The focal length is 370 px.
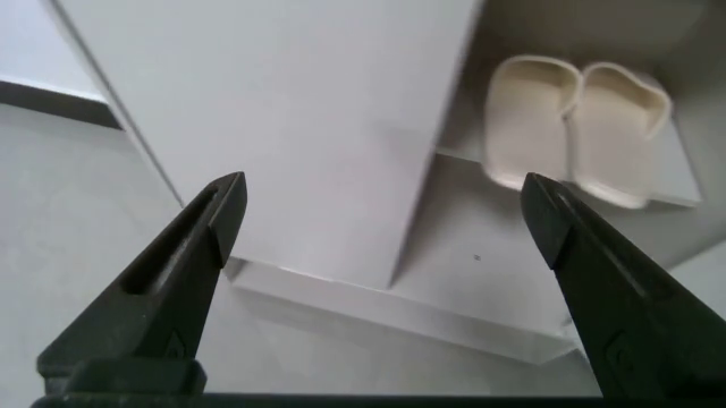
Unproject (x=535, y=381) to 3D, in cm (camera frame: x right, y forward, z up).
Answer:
(29.9, 61.9, -30.4)

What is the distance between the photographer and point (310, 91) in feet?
0.882

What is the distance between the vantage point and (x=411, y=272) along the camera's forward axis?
1.793 ft

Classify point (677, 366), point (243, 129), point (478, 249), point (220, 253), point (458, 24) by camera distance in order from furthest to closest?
point (478, 249) > point (243, 129) > point (458, 24) > point (220, 253) > point (677, 366)

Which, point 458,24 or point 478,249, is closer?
point 458,24

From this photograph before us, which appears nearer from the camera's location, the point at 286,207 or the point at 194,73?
the point at 194,73

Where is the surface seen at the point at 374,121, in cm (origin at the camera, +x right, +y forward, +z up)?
(1.2, 27.9, 6.1)

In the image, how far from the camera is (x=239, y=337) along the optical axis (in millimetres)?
638

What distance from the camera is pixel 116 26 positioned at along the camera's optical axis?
0.850 feet

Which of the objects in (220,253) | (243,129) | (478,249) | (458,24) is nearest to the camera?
(220,253)

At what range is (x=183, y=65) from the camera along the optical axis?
0.275 meters

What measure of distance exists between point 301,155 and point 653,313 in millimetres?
286

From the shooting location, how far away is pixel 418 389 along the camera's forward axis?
604mm

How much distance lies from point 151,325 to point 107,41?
28.7 cm

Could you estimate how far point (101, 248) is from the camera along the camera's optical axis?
711 mm

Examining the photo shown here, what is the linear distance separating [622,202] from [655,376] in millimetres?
325

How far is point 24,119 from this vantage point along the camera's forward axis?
2.844ft

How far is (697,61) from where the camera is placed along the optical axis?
1.307 feet

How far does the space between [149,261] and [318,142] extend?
0.233 m

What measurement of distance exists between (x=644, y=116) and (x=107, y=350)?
48.9cm

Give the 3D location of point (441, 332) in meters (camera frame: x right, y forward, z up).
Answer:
(0.143, 0.638, -0.226)

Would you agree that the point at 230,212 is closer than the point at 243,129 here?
Yes

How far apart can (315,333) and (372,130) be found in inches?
18.37
